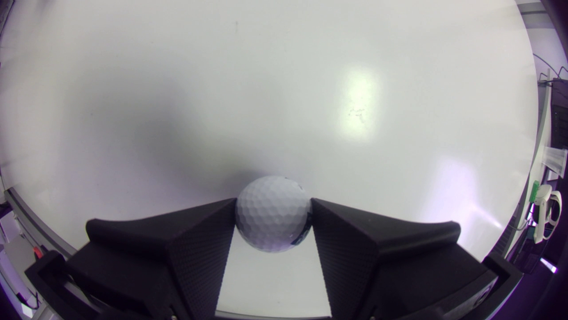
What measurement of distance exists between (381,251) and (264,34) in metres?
0.13

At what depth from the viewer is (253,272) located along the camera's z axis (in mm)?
158

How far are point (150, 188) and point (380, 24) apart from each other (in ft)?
0.70

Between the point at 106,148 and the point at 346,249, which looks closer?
the point at 346,249

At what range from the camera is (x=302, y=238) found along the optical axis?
0.13 meters

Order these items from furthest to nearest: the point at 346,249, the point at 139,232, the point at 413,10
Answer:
the point at 413,10 > the point at 346,249 > the point at 139,232

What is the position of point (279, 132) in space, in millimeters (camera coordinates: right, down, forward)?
(-3, -17, 128)

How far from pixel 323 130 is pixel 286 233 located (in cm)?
6.9

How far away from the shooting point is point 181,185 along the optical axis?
13.3 centimetres

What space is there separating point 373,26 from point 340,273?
0.512 feet

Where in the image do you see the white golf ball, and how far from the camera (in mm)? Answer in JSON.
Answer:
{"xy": [271, 213], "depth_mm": 121}

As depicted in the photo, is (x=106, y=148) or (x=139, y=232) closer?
(x=139, y=232)

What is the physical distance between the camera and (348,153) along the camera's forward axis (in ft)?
0.44

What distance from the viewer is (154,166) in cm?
12.7

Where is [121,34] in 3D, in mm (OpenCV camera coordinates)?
(-128, -97, 97)

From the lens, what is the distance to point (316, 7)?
0.354ft

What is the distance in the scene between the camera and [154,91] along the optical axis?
4.48 inches

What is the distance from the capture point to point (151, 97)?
115 millimetres
